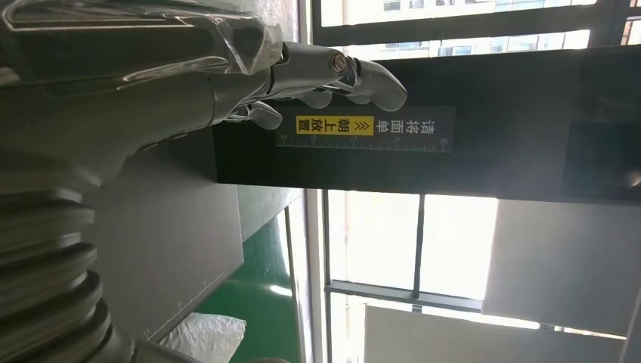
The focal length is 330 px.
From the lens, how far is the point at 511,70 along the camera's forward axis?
0.871 feet

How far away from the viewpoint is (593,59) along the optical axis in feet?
0.819

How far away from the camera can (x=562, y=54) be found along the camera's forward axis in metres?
0.254
